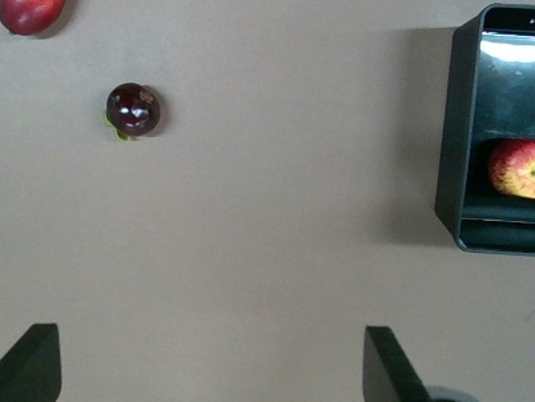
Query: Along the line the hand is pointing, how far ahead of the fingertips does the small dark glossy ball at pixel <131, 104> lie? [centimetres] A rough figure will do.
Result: 41
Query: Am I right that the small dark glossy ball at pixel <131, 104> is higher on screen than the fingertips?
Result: yes
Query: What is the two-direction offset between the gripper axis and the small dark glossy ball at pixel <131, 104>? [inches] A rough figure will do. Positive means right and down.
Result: [-4, -3]
